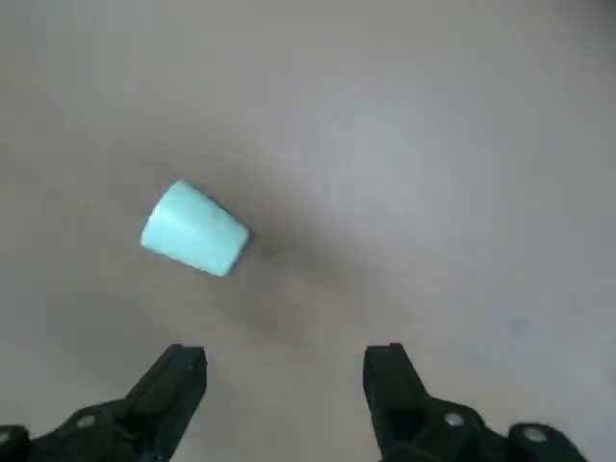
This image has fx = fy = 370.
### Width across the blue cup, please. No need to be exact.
89 millimeters

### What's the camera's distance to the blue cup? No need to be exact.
345 millimeters

